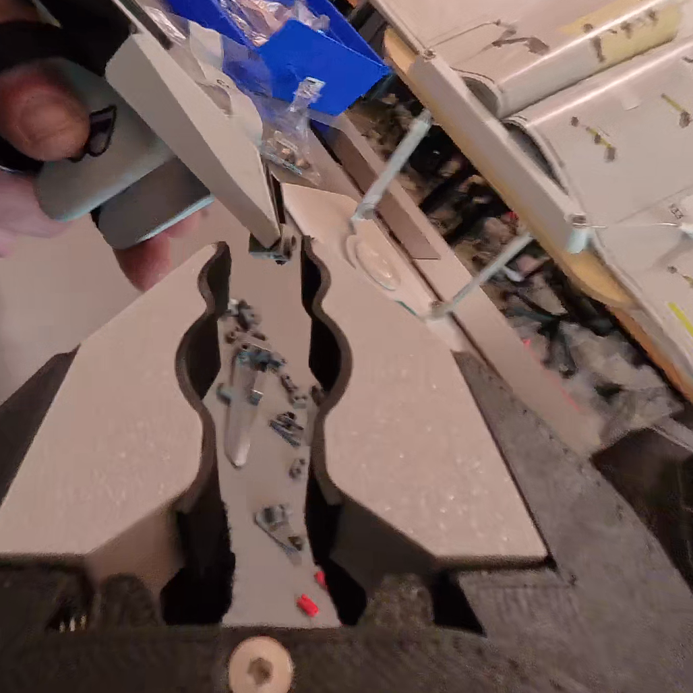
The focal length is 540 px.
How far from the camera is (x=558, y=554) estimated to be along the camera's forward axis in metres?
0.071

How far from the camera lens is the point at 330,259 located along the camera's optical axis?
0.120 m

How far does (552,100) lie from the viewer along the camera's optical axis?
0.445 meters

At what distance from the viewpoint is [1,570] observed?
0.193 feet

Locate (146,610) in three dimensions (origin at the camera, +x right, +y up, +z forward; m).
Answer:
(-0.022, -0.027, 0.057)

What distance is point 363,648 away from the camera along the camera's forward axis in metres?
0.055

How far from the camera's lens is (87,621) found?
0.205 feet

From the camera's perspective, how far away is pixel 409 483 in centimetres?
7.5

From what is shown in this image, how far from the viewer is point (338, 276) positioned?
115 mm

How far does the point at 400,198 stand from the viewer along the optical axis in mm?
805
